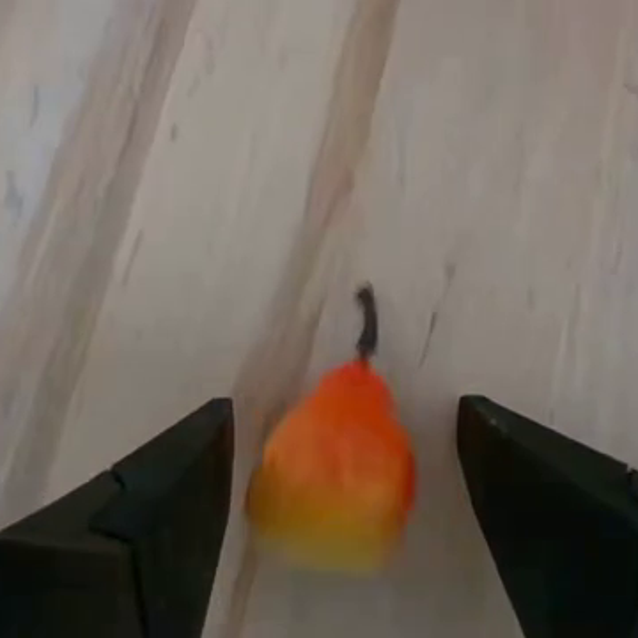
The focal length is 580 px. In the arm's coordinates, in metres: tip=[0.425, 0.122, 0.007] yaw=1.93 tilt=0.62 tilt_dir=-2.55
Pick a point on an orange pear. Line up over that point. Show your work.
Orange pear: pixel (334, 465)
Where the gripper would land: (345, 421)
Offset right in the picture ≈ -0.001 m
Offset up in the picture ≈ -0.008 m
Picture right, in the arm's axes = (cos(yaw), sin(yaw)) = (cos(1.93), sin(1.93)) = (-0.352, 0.936)
Picture up, in the arm's axes = (-sin(yaw), cos(yaw)) = (-0.936, -0.352)
Move = offset right × picture right + offset up × picture up = -0.001 × (-0.352, 0.936) + (-0.008) × (-0.936, -0.352) = (0.008, 0.002) m
Target = tip + move = (0.425, 0.122) + (0.008, 0.002) = (0.433, 0.124) m
Length of the move = √(0.008² + 0.002²) = 0.008 m
Lined up to begin with (within 0.02 m)? 0.008 < 0.02, so yes
